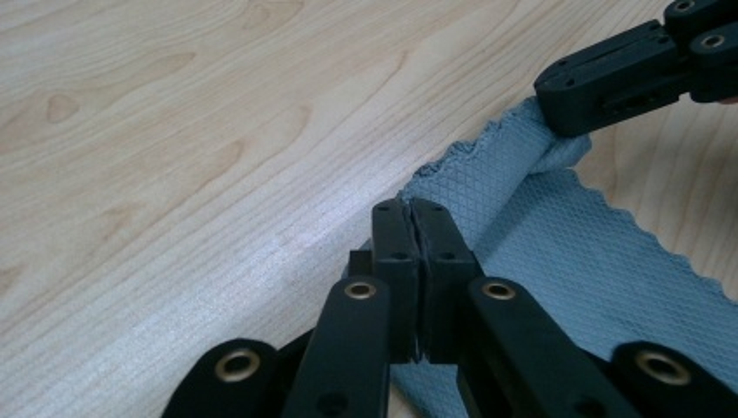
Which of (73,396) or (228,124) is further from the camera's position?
(228,124)

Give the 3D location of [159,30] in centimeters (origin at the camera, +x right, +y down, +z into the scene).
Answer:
(-10.0, -8.6, 18.0)

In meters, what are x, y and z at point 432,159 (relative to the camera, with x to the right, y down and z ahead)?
(0.028, -0.021, 0.162)

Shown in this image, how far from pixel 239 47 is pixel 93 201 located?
96 mm

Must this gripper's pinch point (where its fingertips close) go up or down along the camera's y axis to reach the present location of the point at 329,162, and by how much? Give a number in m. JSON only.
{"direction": "up", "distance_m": 0.025}

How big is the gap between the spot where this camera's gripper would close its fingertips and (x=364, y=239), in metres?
0.030

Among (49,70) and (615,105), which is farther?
(49,70)

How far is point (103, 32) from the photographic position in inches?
6.86

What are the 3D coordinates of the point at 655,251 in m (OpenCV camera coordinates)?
(0.111, 0.017, 0.143)

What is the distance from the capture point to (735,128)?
7.76 inches

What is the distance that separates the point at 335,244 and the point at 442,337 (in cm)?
6.8

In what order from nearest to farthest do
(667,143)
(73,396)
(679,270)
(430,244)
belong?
1. (430,244)
2. (73,396)
3. (679,270)
4. (667,143)

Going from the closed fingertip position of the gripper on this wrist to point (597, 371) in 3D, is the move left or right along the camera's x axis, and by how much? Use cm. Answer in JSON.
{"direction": "right", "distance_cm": 2.0}

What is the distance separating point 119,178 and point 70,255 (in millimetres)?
31

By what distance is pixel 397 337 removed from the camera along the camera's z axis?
76mm

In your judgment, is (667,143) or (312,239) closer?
(312,239)

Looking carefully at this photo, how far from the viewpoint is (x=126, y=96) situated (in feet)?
0.518

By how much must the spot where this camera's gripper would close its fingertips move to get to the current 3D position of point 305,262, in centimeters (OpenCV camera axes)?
(-3.2, 1.2, 2.0)

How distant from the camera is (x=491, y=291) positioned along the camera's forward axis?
7.0 cm

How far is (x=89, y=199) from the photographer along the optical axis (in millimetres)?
134

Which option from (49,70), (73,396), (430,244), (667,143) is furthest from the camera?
(667,143)

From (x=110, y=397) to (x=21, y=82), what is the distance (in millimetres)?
136

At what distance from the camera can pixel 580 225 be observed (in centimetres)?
14.7

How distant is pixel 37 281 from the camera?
11.8 cm

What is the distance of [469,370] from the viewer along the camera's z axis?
0.231 feet

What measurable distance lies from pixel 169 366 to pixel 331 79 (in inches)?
5.29

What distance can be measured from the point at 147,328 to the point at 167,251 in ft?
0.084
